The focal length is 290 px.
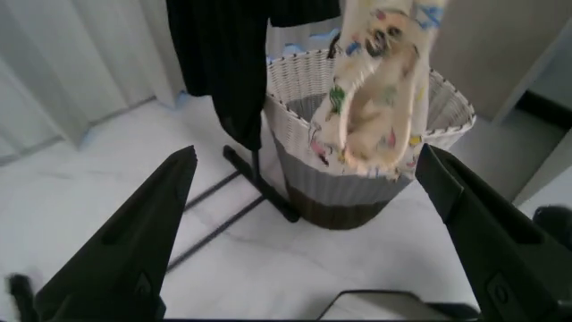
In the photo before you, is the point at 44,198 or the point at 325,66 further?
the point at 44,198

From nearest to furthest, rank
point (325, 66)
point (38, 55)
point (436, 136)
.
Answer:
point (436, 136) < point (325, 66) < point (38, 55)

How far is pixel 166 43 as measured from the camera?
44.40 inches

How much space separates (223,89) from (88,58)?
747 mm

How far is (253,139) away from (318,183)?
0.198m

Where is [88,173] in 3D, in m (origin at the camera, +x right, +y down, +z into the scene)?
(-0.702, 0.036, 1.049)

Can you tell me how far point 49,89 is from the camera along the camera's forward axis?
99.1 cm

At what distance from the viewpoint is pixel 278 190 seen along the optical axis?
3.337ft

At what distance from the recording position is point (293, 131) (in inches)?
25.54

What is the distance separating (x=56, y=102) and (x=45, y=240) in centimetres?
47.3

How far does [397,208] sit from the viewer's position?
3.268 feet

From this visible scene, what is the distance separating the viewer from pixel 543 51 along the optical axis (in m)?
1.085

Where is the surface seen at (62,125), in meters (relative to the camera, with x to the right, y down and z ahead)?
(-0.795, -0.135, 1.047)

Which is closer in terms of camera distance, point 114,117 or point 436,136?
point 436,136

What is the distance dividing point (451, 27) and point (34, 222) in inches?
68.33

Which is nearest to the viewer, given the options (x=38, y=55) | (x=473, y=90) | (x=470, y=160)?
(x=38, y=55)

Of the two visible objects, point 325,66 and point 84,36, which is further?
point 84,36

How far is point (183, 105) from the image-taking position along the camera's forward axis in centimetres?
129.6

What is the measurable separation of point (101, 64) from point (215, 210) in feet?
2.323

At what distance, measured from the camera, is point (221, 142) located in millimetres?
1167

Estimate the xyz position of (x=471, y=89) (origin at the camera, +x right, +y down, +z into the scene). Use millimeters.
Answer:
(848, -330, 1309)

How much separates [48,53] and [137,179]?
50.0 cm

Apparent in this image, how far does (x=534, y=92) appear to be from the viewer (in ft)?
4.248
